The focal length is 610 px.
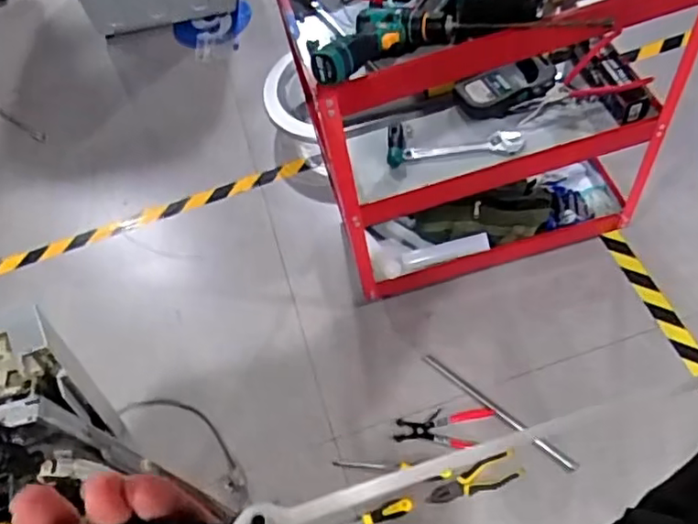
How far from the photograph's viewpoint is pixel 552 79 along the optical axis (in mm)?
1132

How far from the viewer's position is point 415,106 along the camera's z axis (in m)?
1.184

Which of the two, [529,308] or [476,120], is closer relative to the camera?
[476,120]

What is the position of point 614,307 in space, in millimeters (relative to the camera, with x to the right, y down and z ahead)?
(543, 93, 1239)

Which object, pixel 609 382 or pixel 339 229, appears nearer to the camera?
pixel 609 382

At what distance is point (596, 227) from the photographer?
49.58 inches

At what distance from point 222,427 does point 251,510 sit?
3.684 feet

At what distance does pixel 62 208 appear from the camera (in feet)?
5.982

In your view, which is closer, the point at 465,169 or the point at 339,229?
the point at 465,169

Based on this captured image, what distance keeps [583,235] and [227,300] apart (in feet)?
2.687

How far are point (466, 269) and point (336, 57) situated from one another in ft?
2.197

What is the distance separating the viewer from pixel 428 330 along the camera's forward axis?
1.337 m

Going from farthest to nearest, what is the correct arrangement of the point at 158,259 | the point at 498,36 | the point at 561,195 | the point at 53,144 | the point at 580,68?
the point at 53,144, the point at 158,259, the point at 561,195, the point at 580,68, the point at 498,36

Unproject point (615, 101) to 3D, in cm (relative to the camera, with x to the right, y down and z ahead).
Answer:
(47.3, -28.6, 107.6)

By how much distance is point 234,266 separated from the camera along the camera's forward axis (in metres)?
1.535

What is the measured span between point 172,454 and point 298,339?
35.7cm

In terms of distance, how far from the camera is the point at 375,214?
3.561 ft

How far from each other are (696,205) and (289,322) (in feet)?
2.987

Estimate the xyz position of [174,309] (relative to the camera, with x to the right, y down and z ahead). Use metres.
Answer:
(-0.418, 0.113, 1.451)

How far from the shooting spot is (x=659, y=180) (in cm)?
129.2

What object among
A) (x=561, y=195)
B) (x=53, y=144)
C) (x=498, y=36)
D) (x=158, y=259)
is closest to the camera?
(x=498, y=36)

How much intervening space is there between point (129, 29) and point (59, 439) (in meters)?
1.544

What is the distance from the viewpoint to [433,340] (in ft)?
4.339
